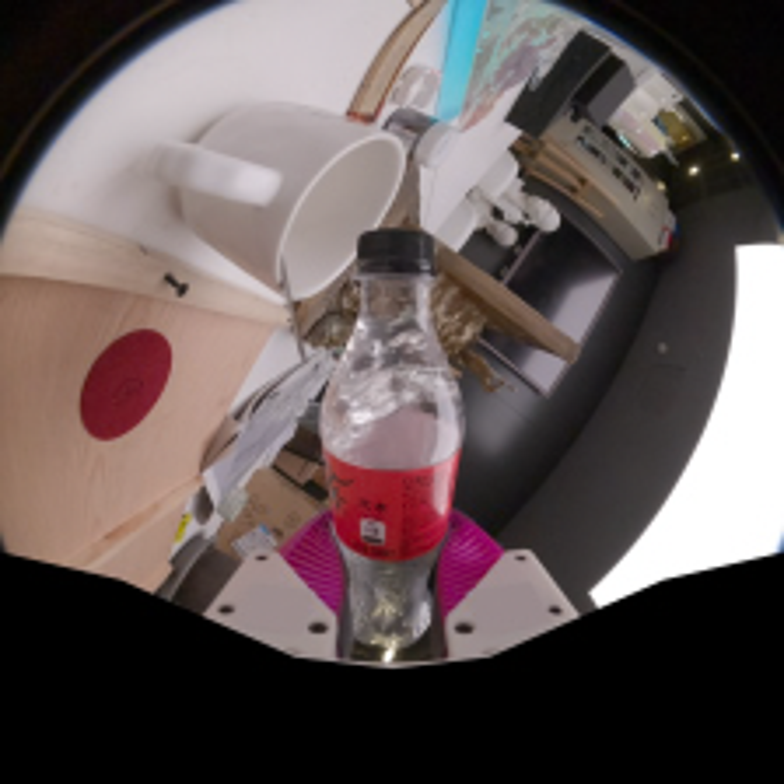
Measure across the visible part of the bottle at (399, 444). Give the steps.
Physical size ≈ 4.4 cm
Opposite edges: (323, 444), (460, 444)
Size in the image = 460 − 323 = 137 px
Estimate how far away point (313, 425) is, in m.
0.88
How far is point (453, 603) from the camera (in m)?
0.07
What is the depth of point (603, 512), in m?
1.78
